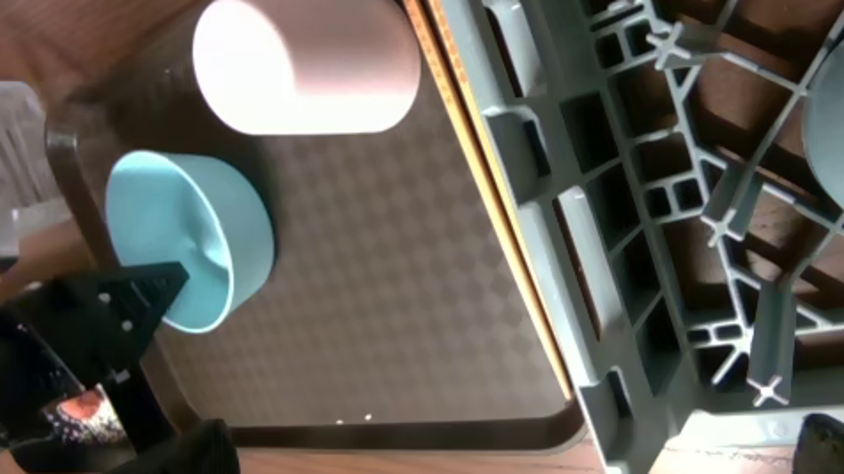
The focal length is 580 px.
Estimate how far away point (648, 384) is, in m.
0.224
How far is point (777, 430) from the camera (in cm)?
24.3
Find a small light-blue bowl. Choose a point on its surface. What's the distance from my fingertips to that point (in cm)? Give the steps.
Where the fingertips would meet: pixel (501, 466), depth ≈ 9.5 cm
Small light-blue bowl: pixel (186, 214), depth ≈ 40.3 cm
Forward = object depth - fingertip depth = 40.3 - 9.5 = 30.8 cm
Right of the fingertips ≈ -22.3 cm
Down from the fingertips ≈ -6.3 cm
Straight-line distance = sqrt(forward^2 + right^2 + down^2) = sqrt(30.8^2 + (-22.3)^2 + (-6.3)^2) = 38.5 cm
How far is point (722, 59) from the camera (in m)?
0.231
